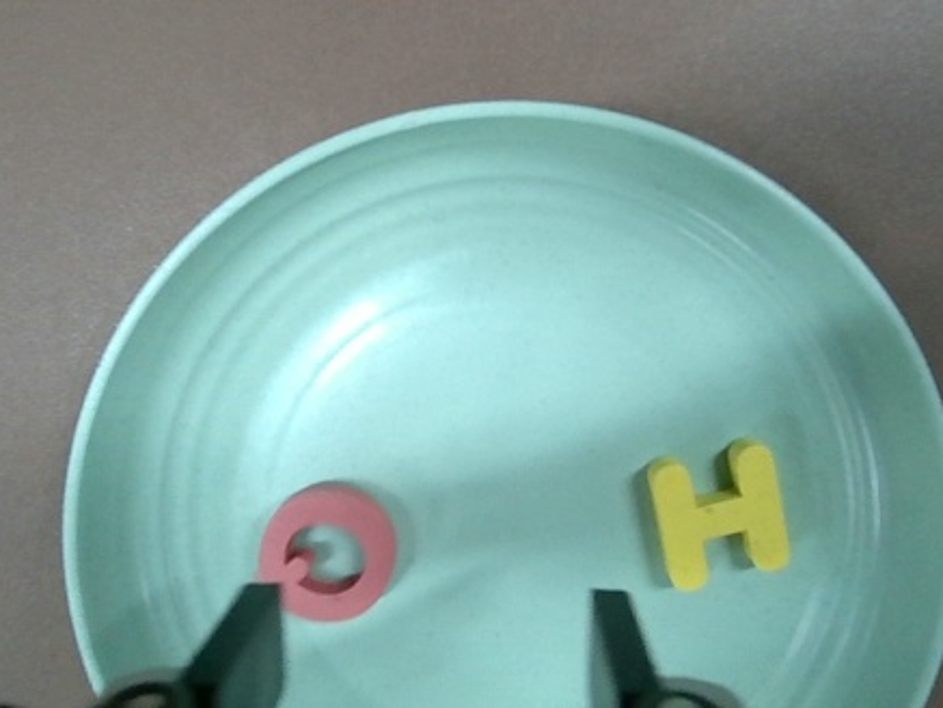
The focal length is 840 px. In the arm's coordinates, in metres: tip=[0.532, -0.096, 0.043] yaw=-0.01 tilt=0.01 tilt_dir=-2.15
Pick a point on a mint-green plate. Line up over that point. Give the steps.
Mint-green plate: at (465, 311)
Where the gripper would land: (448, 567)
Gap right in the picture: about 0.005 m
Gap up in the picture: about 0.065 m
Picture right, in the arm's axes = (cos(yaw), sin(yaw)) = (cos(-0.01), sin(-0.01)) = (1.000, -0.010)
Picture up, in the arm's axes = (-sin(yaw), cos(yaw)) = (0.010, 1.000)
Move = gap right * picture right + gap up * picture up = 0.005 * (1.000, -0.010) + 0.065 * (0.010, 1.000) = (0.006, 0.065) m
New position = tip + move = (0.532, -0.096) + (0.006, 0.065) = (0.538, -0.031) m
Distance to move = sqrt(0.006^2 + 0.065^2) = 0.065 m
Lined up before moving (within 0.02 m)? 0.065 >= 0.02, so no
